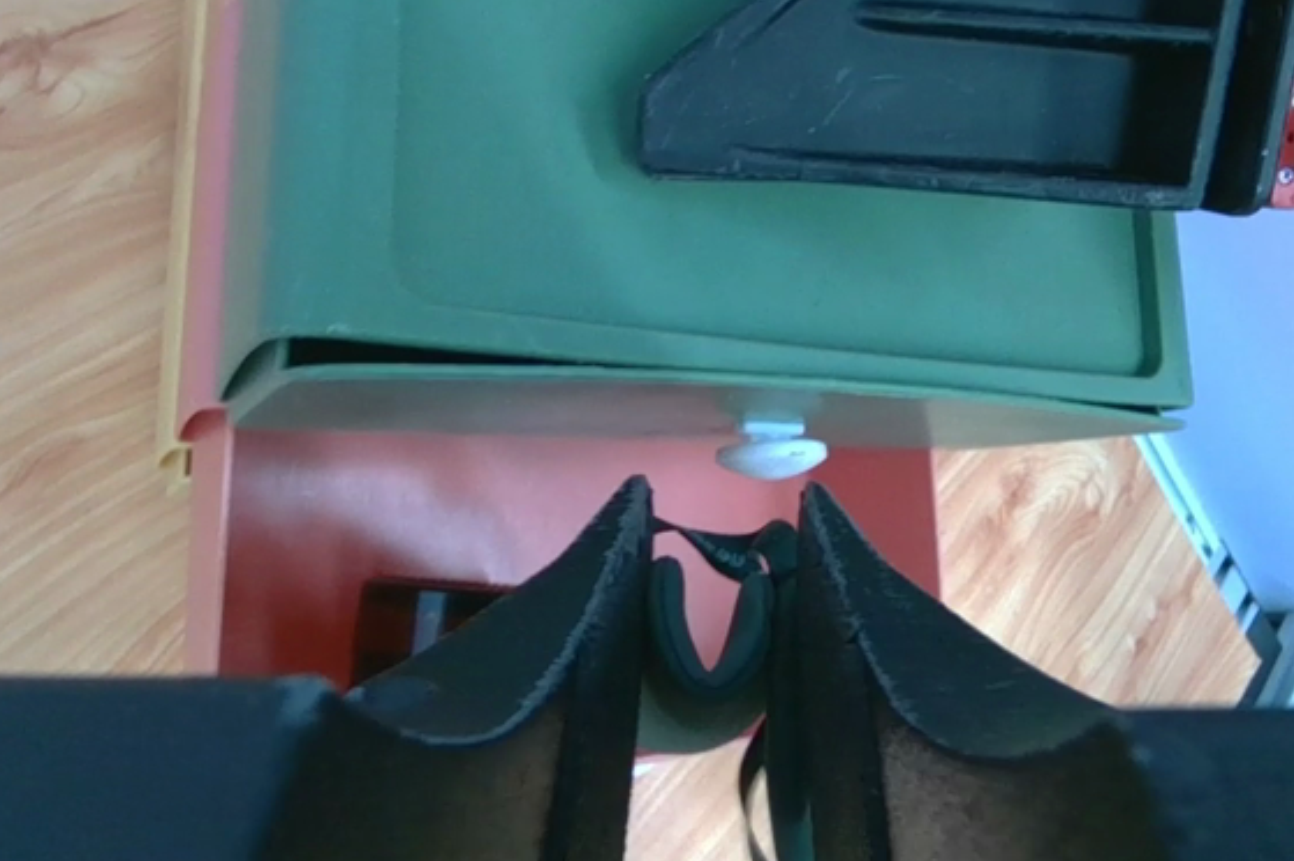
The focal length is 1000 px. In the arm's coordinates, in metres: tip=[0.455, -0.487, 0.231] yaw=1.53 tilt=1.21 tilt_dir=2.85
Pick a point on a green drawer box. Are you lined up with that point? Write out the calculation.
Green drawer box: pixel (484, 285)
Where the gripper would land, going straight down: (446, 555)
Error right in the image ≈ -0.039 m (as if seen from straight overhead; perspective puts the point's pixel right of the landing spot)
Error up in the image ≈ 0.025 m
Image right, in the arm's axes = (cos(yaw), sin(yaw)) = (cos(1.53), sin(1.53)) = (0.041, 0.999)
Image up, in the arm's axes = (-sin(yaw), cos(yaw)) = (-0.999, 0.041)
Move = error right × image right + error up × image up = -0.039 × (0.041, 0.999) + 0.025 × (-0.999, 0.041) = (-0.027, -0.038) m
Target = tip + move = (0.455, -0.487) + (-0.027, -0.038) = (0.428, -0.525) m
Length of the move = √((-0.027)² + (-0.038)²) = 0.047 m
Lined up (within 0.02 m)? 0.047 ≥ 0.02, so no
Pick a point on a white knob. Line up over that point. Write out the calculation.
White knob: pixel (774, 454)
Where the gripper would land, going straight down: (446, 555)
Error right in the image ≈ 0.025 m
Error up in the image ≈ 0.013 m
Image right, in the arm's axes = (cos(yaw), sin(yaw)) = (cos(1.53), sin(1.53)) = (0.041, 0.999)
Image up, in the arm's axes = (-sin(yaw), cos(yaw)) = (-0.999, 0.041)
Move = error right × image right + error up × image up = 0.025 × (0.041, 0.999) + 0.013 × (-0.999, 0.041) = (-0.012, 0.026) m
Target = tip + move = (0.455, -0.487) + (-0.012, 0.026) = (0.443, -0.461) m
Length of the move = √((-0.012)² + 0.026²) = 0.029 m
Lined up to begin with (within 0.02 m)? 0.029 ≥ 0.02, so no
